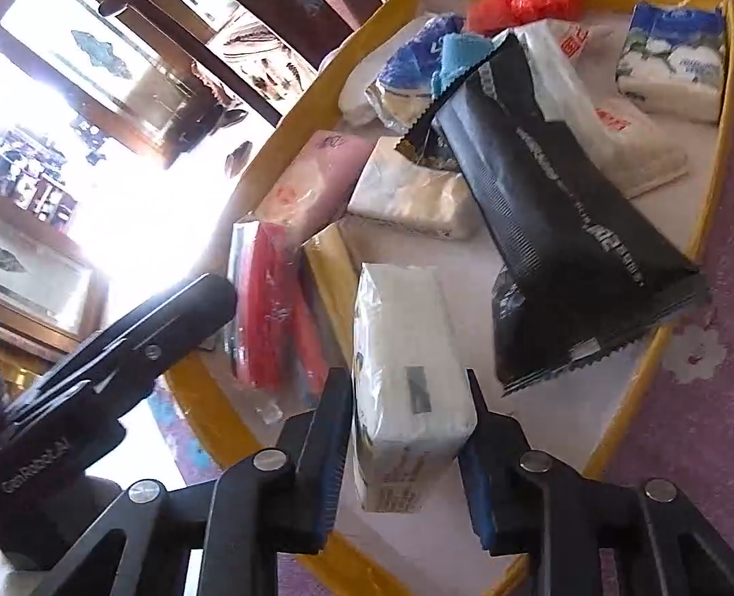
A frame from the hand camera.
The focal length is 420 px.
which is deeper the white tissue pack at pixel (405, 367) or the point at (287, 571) point at (287, 571)
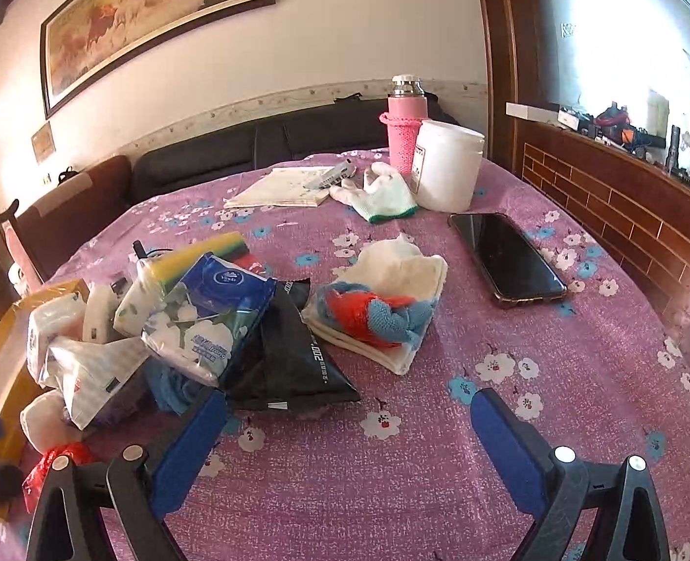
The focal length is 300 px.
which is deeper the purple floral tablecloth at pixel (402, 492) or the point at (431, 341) point at (431, 341)
